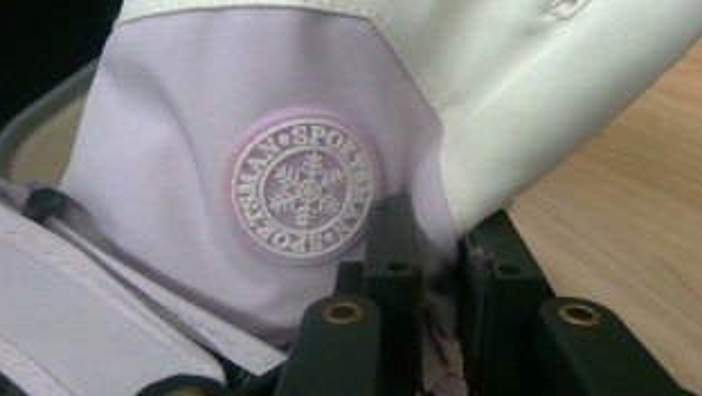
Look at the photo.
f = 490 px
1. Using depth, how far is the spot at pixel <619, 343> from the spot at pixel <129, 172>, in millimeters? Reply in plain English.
Close to 85 mm.
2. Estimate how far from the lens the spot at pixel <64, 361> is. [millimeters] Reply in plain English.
That's 86 mm.
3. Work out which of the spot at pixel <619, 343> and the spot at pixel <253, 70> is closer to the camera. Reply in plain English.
Closer: the spot at pixel <619, 343>
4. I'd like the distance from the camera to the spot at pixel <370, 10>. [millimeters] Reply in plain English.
It's roughly 86 mm from the lens.
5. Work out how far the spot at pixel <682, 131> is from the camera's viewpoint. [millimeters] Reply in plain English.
It's 272 mm away.
